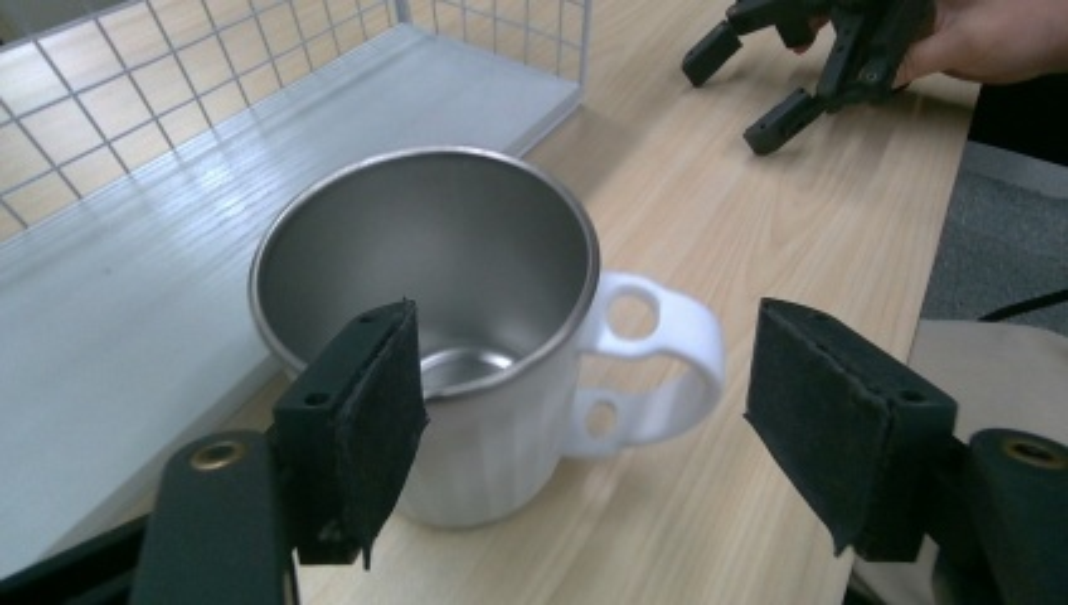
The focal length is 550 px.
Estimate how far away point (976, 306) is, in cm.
116.3
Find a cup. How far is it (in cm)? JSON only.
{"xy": [442, 228], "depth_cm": 18.4}
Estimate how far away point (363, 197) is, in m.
0.17
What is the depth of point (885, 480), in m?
0.07
